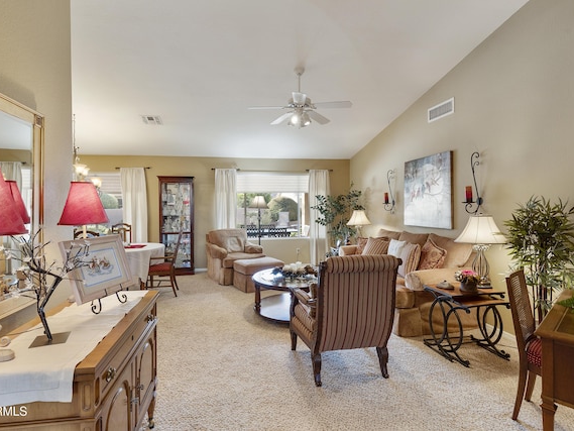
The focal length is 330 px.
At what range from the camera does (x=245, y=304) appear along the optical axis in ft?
14.9

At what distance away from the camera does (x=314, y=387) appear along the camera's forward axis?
8.21ft

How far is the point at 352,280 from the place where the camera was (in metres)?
2.44

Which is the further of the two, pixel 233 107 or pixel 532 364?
pixel 233 107

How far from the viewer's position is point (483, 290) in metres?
3.12

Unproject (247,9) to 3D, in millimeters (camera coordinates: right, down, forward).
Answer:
(-364, -1893, 2996)

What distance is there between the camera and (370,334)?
2.61m

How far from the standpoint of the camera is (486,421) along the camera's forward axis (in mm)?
2111

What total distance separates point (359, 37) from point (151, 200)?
192 inches

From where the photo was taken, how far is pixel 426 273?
3.50 metres

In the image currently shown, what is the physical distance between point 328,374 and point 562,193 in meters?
2.58

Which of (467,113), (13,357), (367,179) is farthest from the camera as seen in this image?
(367,179)

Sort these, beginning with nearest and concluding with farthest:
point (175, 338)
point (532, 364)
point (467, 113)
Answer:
point (532, 364) → point (175, 338) → point (467, 113)

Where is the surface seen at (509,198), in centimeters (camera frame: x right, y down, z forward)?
(232, -18, 348)

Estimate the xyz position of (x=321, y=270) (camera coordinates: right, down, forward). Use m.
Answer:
(0.24, 0.39, 2.36)

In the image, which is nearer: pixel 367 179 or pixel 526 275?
pixel 526 275

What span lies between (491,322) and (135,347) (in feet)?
12.3

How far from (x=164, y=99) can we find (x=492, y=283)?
4664 mm

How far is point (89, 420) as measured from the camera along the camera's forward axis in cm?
106

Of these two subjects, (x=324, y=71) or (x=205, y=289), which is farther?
(x=205, y=289)

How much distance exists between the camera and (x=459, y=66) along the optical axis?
13.5ft

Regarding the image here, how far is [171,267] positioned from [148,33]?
3119 mm

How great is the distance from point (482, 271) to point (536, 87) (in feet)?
6.25
